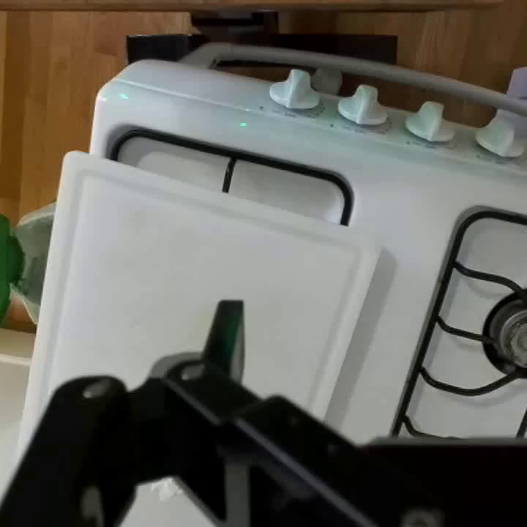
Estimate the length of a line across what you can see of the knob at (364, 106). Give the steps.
Physical span ≈ 3.5 cm
Endpoints: (343, 116), (377, 101)
Apparent span = sqrt((377 - 343)^2 + (116 - 101)^2) = 37 px
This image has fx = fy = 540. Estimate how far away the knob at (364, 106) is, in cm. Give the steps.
Depth = focal length * physical span / apparent span = 540 * 3.5 / 37 = 51.1 cm
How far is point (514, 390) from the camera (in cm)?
53.7
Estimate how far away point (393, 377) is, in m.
0.535
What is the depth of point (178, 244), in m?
0.477
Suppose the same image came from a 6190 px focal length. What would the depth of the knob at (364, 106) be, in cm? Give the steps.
Depth = focal length * physical span / apparent span = 6190 * 3.5 / 37 = 585.5 cm
